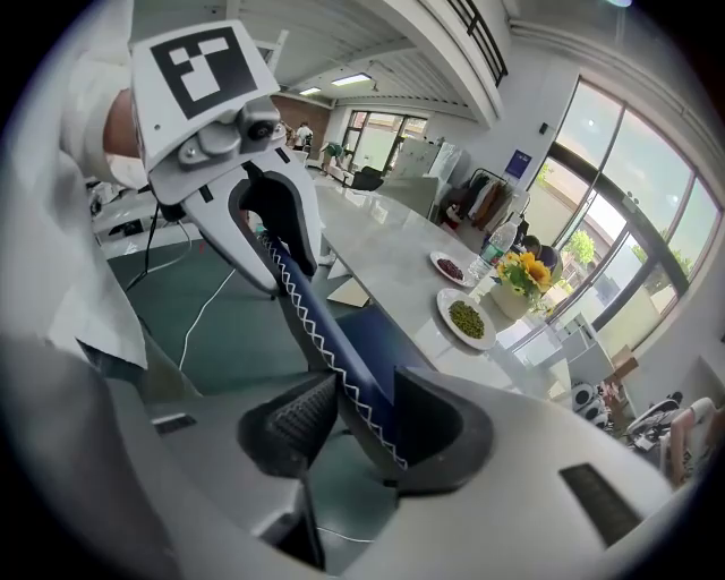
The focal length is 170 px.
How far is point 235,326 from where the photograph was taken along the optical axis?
84.7cm

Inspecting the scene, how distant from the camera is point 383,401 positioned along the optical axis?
0.098m

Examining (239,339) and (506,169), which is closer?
(239,339)

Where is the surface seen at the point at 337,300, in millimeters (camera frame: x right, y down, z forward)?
(-191, 120, 1206)

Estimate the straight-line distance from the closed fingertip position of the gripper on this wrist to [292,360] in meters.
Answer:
0.920

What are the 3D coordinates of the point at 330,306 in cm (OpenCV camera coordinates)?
(-23.7, 15.9, 118.7)

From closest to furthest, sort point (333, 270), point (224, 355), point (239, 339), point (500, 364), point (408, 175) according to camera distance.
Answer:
1. point (500, 364)
2. point (224, 355)
3. point (239, 339)
4. point (333, 270)
5. point (408, 175)

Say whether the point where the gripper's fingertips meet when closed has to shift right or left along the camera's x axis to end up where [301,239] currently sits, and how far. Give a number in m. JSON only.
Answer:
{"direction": "left", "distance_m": 0.046}

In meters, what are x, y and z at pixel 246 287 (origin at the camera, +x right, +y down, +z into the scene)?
(-0.816, 0.023, 1.054)

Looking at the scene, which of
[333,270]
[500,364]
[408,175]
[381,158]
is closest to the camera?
[500,364]

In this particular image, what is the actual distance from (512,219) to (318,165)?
6700 millimetres

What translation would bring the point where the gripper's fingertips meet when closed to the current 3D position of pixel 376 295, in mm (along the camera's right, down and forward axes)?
(29, -34, 187)

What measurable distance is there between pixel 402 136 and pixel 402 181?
180.8cm

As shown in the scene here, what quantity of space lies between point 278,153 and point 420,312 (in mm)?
299

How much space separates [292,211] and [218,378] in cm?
98.0

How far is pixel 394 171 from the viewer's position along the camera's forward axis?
330.9 centimetres

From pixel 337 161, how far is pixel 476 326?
662.7cm

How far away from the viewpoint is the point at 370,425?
90mm

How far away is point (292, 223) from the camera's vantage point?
140 millimetres

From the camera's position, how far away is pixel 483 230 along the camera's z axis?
7.963 feet

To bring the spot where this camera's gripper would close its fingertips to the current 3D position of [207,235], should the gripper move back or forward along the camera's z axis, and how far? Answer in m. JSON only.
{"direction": "back", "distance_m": 0.020}

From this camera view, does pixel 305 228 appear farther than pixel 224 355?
No

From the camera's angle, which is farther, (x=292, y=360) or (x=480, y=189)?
(x=480, y=189)

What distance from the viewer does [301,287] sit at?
126 millimetres

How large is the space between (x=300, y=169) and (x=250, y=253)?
8.4 centimetres

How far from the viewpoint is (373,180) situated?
2.633 metres

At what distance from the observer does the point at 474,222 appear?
2497 mm
